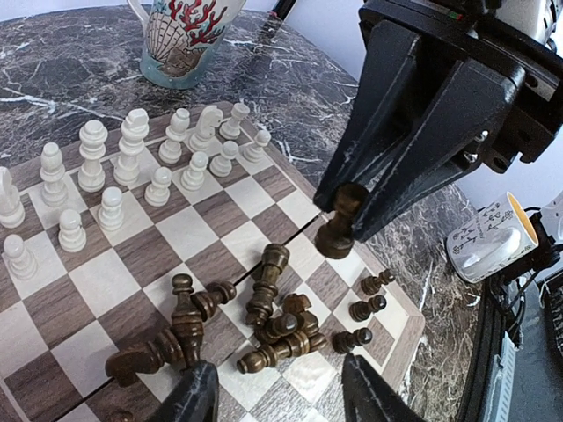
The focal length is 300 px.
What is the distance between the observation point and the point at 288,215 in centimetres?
23.4

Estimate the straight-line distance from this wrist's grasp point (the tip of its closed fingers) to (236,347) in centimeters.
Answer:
7.2

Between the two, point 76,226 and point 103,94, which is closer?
point 76,226

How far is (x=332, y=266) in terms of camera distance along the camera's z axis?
0.744 ft

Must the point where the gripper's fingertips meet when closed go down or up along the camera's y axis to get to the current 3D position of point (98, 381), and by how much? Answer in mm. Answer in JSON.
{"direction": "down", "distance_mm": 27}

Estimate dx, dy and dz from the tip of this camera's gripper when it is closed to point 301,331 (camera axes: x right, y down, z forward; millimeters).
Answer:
(14, 15, 74)

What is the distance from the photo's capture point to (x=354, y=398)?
0.07 meters

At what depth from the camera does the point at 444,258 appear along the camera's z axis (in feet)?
1.23

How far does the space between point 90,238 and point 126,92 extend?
17.8 centimetres

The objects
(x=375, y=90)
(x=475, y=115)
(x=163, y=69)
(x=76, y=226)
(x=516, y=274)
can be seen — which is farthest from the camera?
(x=516, y=274)

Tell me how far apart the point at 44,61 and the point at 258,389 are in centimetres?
35.8

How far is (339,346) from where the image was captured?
0.599 ft

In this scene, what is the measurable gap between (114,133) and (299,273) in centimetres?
17.0

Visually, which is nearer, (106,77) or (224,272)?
(224,272)

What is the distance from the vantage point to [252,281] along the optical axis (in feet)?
0.61

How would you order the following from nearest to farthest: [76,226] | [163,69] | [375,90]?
[375,90], [76,226], [163,69]

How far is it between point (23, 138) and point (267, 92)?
11.70 inches

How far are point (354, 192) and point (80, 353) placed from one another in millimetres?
145

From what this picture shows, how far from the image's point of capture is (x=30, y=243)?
128mm

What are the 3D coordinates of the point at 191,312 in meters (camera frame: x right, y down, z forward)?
(-0.041, 0.049, 0.140)

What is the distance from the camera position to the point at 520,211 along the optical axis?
1.104 ft

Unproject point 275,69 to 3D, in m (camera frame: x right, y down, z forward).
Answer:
(0.003, -0.225, 0.439)

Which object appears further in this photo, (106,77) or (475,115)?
(106,77)

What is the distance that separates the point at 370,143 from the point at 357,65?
0.61 m

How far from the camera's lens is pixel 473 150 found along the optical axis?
105mm

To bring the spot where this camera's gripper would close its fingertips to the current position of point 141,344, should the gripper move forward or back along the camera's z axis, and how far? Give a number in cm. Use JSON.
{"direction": "forward", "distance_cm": 3.0}

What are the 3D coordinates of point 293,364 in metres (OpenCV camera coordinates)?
(0.012, 0.092, 0.167)
